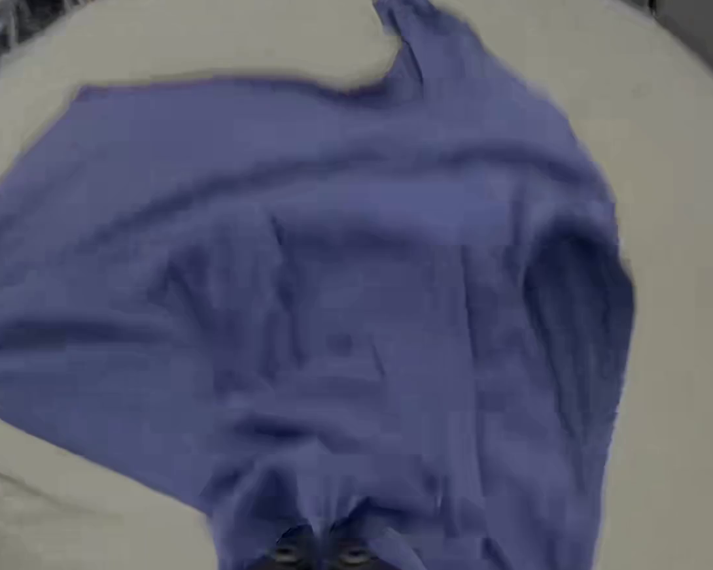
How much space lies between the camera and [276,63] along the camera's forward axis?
1.155 ft

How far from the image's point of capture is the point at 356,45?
0.359 metres

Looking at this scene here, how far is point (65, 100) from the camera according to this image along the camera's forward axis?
0.369 meters

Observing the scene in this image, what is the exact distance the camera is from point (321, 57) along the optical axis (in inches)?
13.78

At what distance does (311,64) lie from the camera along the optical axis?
349 millimetres

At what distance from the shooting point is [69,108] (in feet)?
1.162

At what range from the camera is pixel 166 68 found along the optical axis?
14.48 inches
